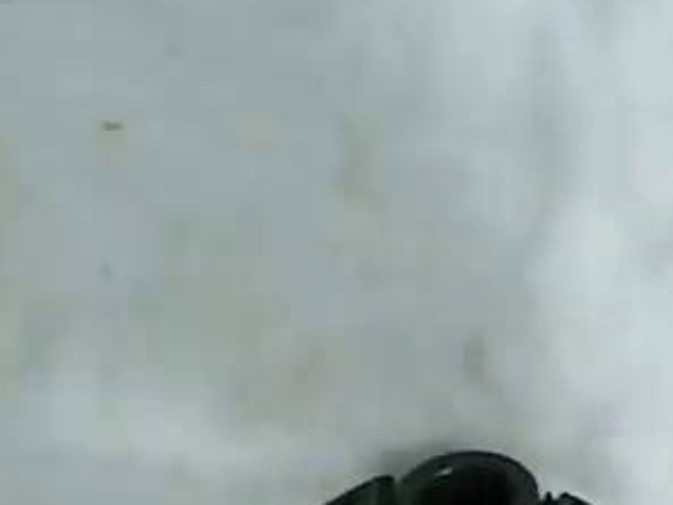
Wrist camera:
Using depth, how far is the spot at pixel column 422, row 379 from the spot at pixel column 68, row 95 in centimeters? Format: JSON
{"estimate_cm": 5.2}
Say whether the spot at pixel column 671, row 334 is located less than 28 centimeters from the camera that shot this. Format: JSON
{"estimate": true}
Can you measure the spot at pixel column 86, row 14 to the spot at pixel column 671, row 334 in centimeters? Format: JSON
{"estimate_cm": 7.5}
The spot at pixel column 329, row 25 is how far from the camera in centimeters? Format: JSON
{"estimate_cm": 11.5}
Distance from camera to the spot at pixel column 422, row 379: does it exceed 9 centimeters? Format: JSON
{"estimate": true}
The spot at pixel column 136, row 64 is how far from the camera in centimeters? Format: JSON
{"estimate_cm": 12.0}
